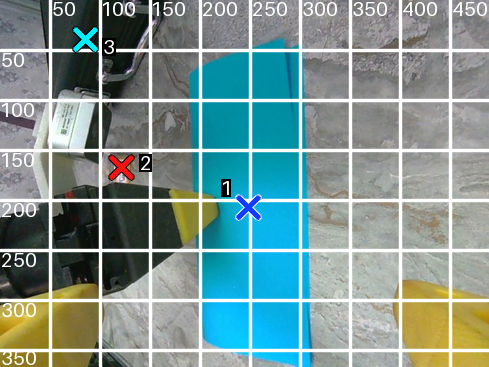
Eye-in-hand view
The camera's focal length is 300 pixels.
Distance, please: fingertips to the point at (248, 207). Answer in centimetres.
approximately 11.0 centimeters
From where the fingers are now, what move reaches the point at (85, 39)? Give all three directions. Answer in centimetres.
left 16.1 centimeters; up 7.7 centimeters; forward 26.1 centimeters
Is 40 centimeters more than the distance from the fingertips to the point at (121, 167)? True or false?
true
